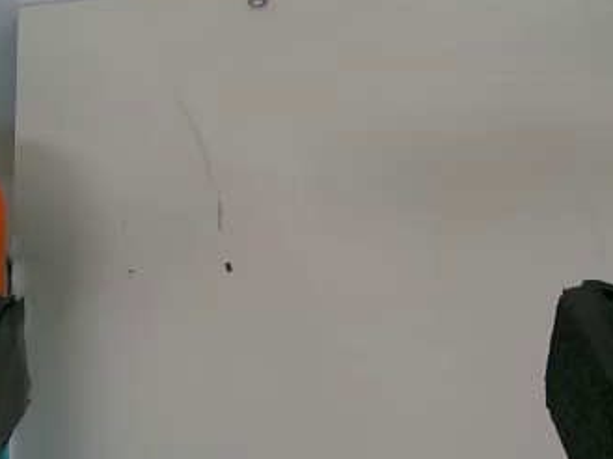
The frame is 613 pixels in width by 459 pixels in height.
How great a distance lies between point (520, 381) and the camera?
1.342 feet

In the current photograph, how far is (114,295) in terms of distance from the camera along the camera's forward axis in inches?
17.06

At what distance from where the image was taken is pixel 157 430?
39.9 centimetres

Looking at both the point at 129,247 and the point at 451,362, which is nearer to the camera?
the point at 451,362

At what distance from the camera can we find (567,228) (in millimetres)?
450

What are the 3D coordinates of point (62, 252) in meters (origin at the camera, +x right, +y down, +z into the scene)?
(-0.147, 0.014, 0.445)

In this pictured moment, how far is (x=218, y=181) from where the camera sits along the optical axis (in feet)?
1.527

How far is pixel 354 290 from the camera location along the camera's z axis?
43.4 cm

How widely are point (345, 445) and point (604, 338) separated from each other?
1.038ft

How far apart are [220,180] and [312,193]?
5.9 cm

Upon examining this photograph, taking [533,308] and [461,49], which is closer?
[533,308]

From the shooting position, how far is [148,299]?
0.432m

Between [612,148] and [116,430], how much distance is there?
1.169 ft

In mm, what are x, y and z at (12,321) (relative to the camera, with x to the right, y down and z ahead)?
(-43, 13, 107)

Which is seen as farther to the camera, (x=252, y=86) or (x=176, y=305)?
(x=252, y=86)

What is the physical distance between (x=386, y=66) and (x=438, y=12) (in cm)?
6.4

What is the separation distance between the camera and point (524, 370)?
412 mm

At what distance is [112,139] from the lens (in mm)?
479

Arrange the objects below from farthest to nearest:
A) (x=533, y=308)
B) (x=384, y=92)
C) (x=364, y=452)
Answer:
(x=384, y=92), (x=533, y=308), (x=364, y=452)

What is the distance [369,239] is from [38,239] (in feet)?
0.664

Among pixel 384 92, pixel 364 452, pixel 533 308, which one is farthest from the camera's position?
pixel 384 92

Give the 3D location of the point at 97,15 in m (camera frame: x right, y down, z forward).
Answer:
(-0.147, -0.151, 0.522)

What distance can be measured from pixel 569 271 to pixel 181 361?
0.238 meters
